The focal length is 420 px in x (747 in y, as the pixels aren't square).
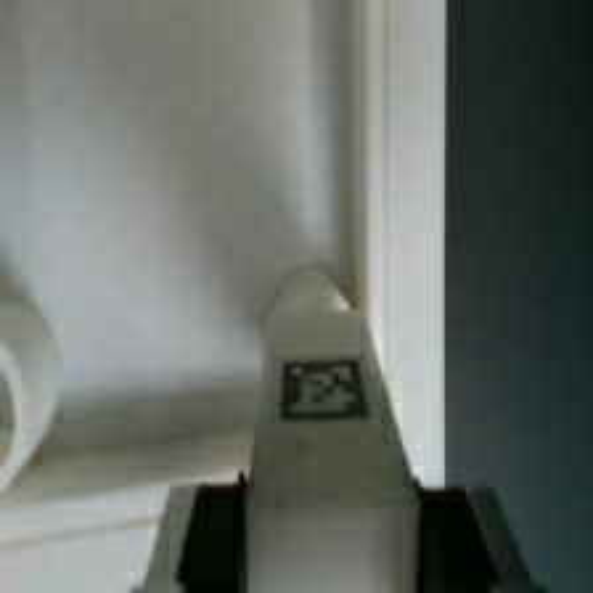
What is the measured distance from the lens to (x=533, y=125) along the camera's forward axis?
0.582ft

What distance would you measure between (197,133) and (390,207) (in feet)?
0.243

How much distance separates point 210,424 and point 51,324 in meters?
0.063

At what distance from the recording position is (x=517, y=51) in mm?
174

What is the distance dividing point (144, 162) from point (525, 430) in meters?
0.174

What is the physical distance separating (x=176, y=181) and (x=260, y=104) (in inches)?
1.43

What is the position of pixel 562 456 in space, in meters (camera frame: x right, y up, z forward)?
(0.119, -0.042, 0.191)

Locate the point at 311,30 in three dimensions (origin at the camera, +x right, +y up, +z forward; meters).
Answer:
(0.004, 0.057, 0.162)

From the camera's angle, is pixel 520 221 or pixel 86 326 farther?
pixel 520 221

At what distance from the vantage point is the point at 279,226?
166 millimetres

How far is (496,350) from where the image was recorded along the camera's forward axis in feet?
0.602

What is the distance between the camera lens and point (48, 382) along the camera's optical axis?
0.150 metres

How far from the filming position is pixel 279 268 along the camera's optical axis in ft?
0.546

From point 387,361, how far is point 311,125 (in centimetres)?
5.9

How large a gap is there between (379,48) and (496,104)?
0.066 meters

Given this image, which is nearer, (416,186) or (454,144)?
(416,186)

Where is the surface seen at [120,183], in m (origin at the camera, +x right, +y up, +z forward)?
(-0.068, 0.023, 0.158)

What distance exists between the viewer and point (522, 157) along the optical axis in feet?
0.584

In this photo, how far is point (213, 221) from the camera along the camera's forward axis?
6.40 inches

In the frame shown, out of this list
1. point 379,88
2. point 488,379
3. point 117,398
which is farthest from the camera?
point 488,379

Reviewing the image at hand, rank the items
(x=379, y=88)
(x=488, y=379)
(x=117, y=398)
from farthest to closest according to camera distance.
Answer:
(x=488, y=379)
(x=117, y=398)
(x=379, y=88)

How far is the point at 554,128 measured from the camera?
0.178 metres

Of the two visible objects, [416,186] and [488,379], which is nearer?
[416,186]
